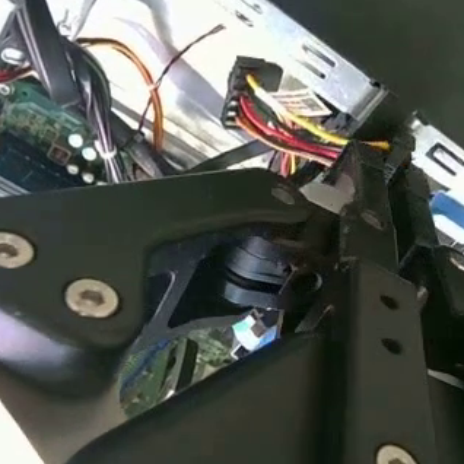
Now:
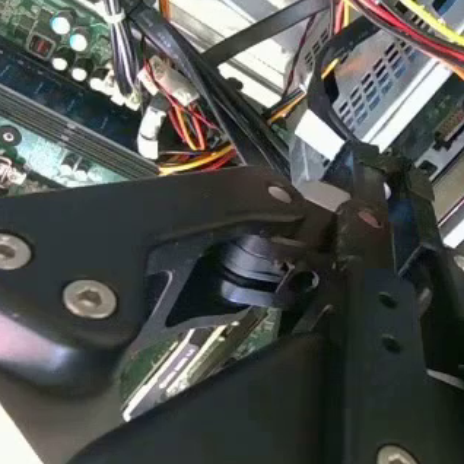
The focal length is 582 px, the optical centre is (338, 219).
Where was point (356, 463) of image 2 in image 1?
on the gripper
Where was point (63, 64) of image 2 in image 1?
[76, 170]
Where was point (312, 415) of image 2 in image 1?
on the gripper
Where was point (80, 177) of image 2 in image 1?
hidden
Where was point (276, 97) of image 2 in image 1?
hidden
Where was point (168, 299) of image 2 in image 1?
on the gripper
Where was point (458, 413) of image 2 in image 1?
on the gripper
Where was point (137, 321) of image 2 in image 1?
on the gripper
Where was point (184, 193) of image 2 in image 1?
on the gripper
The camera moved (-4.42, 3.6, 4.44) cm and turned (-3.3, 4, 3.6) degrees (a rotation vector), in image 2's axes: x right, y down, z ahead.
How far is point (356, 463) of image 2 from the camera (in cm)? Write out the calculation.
Same point in image 1: it moves with the camera, so can't triangulate
Depth by eye ≈ 6.1 cm
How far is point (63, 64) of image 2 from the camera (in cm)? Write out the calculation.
Same point in image 1: (76, 170)
Lens distortion: small
Without the rotation = (76, 170) rotated by (3.3, -4, -3.6) degrees = (20, 152)
Disparity in y = 152 - 64 = 88 px
Pixels from centre = 152 - 219 = -67 px
Depth = (focal length · move down - pixels from centre · move ahead) / disparity = (582 · 3.6 - (-67) · 4.44) / 88 = (2095.2 - (-297.48)) / 88 = 2392.68 / 88 = 27.2 cm
